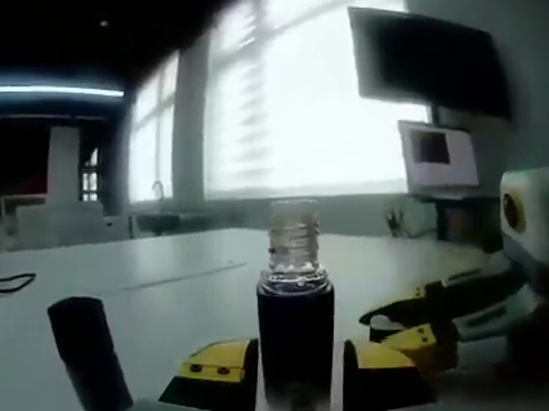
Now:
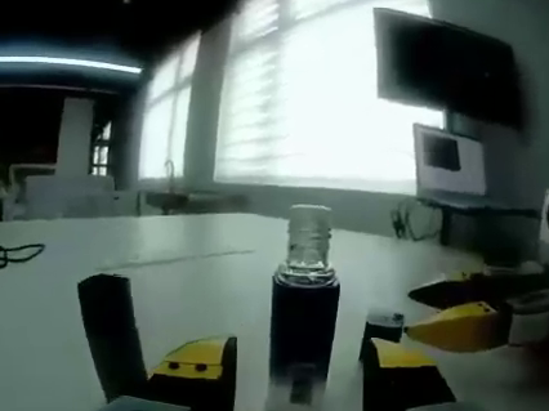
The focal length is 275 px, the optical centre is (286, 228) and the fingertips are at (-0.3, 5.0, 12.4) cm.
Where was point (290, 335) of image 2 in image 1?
[281, 350]
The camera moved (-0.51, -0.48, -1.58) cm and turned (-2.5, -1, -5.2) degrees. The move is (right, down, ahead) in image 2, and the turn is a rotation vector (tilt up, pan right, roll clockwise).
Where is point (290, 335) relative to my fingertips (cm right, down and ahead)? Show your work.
Match in image 1: (281, 350)
Lens distortion: small
With the camera's turn undone = (281, 350) rotated by (2.5, 1, 5.2) degrees = (276, 335)
Shift in x = 276 - 290 = -14 px
Pixels from centre = 276 - 286 = -10 px
Depth = (focal length · move right - pixels from centre · move ahead) / shift = (275 · (-0.51) - (-10) · (-1.58)) / (-14) = (-140.25 - 15.8) / (-14) = -156.05 / (-14) = 11.1 cm
Right of the camera ≈ 0.1 cm
Down from the camera ≈ 4.6 cm
Offset = (right, down, depth) - fingertips = (0.1, 4.6, 11.1) - (-0.3, 5.0, 12.4) = (0.4, -0.4, -1.3) cm
Between the fingers? yes
